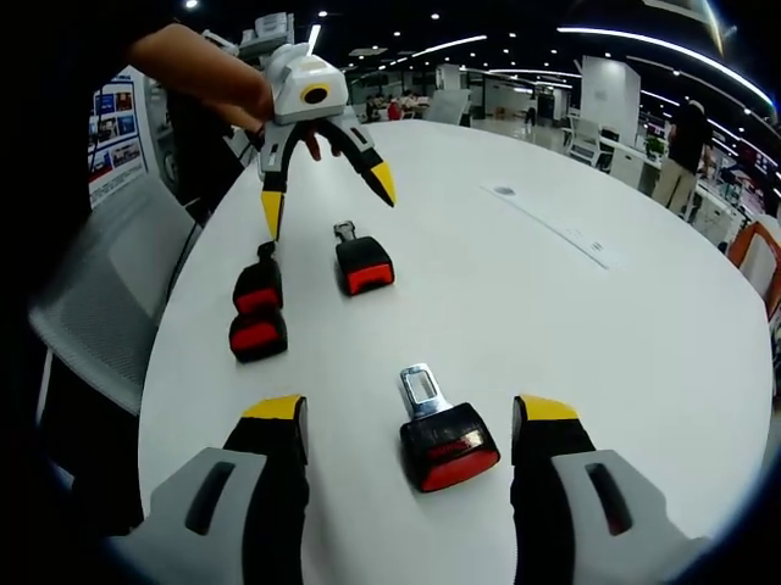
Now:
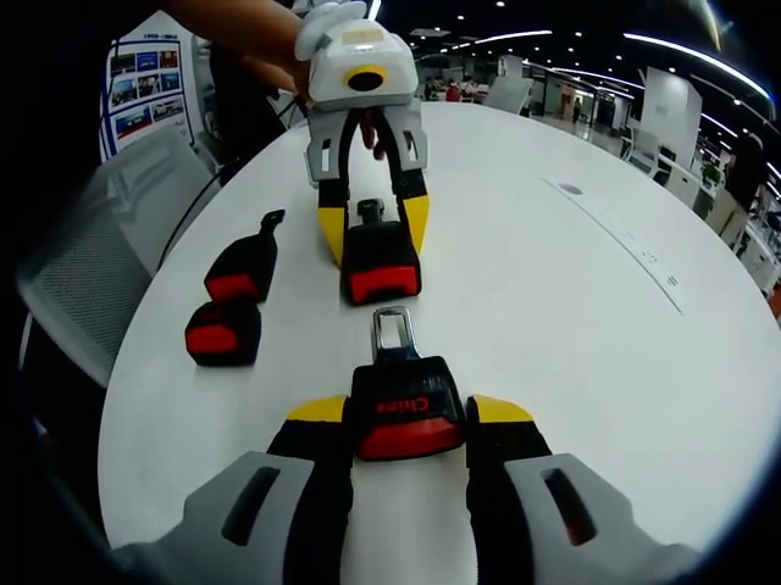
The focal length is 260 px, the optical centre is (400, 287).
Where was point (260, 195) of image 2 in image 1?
[245, 231]
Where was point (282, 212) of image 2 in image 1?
[272, 243]
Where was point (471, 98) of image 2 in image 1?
[412, 111]
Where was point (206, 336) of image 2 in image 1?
[250, 335]
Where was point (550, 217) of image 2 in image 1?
[486, 216]
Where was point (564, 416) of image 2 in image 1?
[510, 341]
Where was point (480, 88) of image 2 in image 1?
[420, 100]
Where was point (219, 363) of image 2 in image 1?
[258, 357]
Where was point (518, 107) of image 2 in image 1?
[458, 115]
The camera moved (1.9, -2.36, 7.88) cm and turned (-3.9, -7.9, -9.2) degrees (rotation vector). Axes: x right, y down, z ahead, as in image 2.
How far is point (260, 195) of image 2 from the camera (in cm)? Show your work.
In image 1: (245, 231)
Lens distortion: too large to triangulate
Estimated depth ~ 35.0 cm
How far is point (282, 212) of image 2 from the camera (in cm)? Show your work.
In image 1: (272, 243)
Lens distortion: too large to triangulate
Estimated depth ~ 28.5 cm
